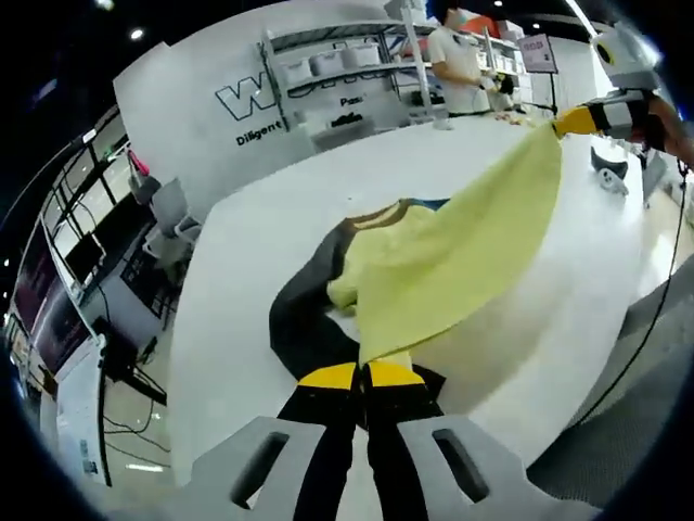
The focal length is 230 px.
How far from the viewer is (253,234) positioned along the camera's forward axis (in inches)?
21.58

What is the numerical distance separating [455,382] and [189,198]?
109.44 inches

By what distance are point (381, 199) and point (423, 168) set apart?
0.20 meters

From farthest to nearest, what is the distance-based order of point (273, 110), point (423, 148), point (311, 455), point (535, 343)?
point (273, 110), point (423, 148), point (535, 343), point (311, 455)

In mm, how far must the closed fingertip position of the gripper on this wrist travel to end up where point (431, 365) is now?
138

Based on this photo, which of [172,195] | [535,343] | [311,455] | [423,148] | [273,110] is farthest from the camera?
[273,110]

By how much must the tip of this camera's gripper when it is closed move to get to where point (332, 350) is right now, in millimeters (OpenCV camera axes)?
(-20, 50, 122)

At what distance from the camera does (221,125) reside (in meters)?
1.87

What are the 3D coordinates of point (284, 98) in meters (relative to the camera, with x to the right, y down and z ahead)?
(-0.588, -1.405, 1.569)

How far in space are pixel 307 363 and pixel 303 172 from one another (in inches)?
31.07

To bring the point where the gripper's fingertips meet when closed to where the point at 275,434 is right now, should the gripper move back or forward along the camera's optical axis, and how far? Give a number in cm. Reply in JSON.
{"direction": "back", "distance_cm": 7.3}

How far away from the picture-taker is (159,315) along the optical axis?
1.41 metres

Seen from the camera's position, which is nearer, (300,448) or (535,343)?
(300,448)

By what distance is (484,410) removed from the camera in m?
0.16

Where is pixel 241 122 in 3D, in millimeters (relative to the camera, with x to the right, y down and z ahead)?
(-1214, -1511, 1966)

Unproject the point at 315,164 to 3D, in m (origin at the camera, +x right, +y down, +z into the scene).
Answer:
(-0.157, -0.401, 0.895)

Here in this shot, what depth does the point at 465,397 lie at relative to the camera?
0.18m

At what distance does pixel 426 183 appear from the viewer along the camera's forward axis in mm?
514

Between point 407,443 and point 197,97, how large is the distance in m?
2.86

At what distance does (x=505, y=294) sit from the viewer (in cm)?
24.7

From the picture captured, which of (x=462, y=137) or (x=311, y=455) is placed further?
(x=462, y=137)

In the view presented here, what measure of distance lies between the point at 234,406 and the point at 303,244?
0.32 metres

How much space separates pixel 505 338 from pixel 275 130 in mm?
2711

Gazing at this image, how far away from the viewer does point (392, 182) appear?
1.836 ft

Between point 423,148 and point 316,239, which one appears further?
point 423,148

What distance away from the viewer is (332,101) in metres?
2.23

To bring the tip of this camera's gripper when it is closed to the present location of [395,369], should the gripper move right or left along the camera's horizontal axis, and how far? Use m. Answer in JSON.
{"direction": "right", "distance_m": 0.022}
